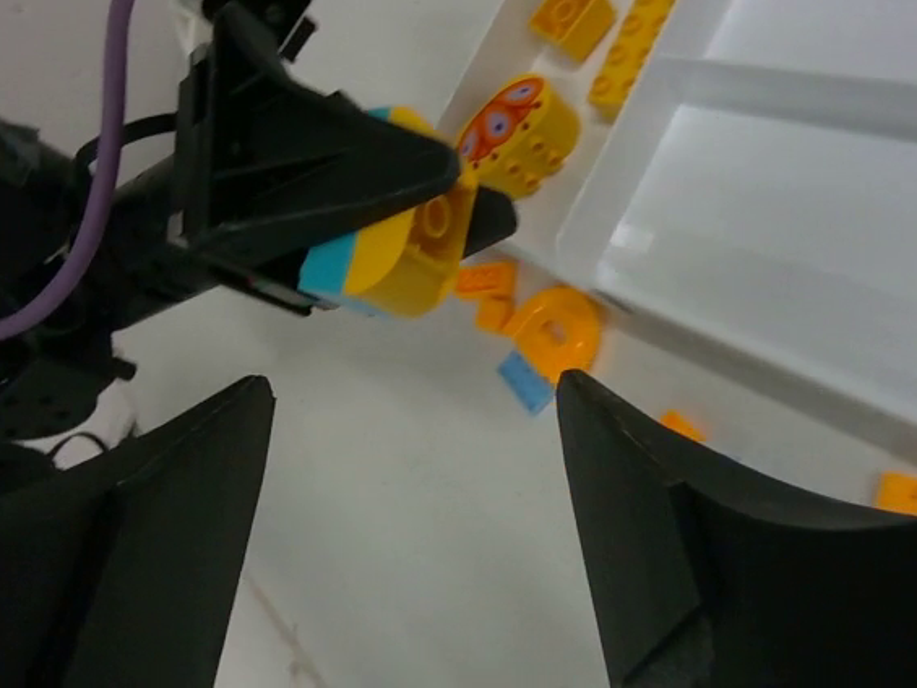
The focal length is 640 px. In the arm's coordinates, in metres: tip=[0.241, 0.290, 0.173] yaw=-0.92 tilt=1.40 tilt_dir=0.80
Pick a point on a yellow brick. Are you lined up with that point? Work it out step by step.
Yellow brick: at (904, 494)
Where the gripper would land if it went straight down: (667, 481)
Offset right in the image ≈ 0.075 m
Offset up in the image ≈ -0.015 m
Image right, in the arm's axes = (cos(yaw), sin(yaw)) = (cos(-0.92), sin(-0.92)) = (0.606, -0.796)
Image up, in the arm's axes = (-sin(yaw), cos(yaw)) = (0.796, 0.606)
Move = offset right × image right + offset up × image up = 0.075 × (0.606, -0.796) + (-0.015) × (0.796, 0.606) = (0.034, -0.069) m
New position = tip + move = (0.241, 0.290) + (0.034, -0.069) = (0.275, 0.221) m
Distance to move = √(0.034² + (-0.069)²) = 0.077 m
Lined up (within 0.02 m)? 0.077 ≥ 0.02, so no
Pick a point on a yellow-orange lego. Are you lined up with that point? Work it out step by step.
Yellow-orange lego: at (575, 15)
Where the gripper would land if it went straight down: (667, 481)
Offset right in the image ≈ 0.006 m, after correcting for the viewing angle (in raw pixels, the point is left of the landing spot)
Offset up in the image ≈ 0.226 m
Image right, in the arm's axes = (cos(yaw), sin(yaw)) = (cos(-0.92), sin(-0.92)) = (0.606, -0.796)
Image up, in the arm's axes = (-sin(yaw), cos(yaw)) = (0.796, 0.606)
Move = offset right × image right + offset up × image up = 0.006 × (0.606, -0.796) + 0.226 × (0.796, 0.606) = (0.184, 0.132) m
New position = tip + move = (0.241, 0.290) + (0.184, 0.132) = (0.425, 0.422) m
Distance to move = √(0.184² + 0.132²) = 0.226 m
Lined up (within 0.02 m)? 0.226 ≥ 0.02, so no
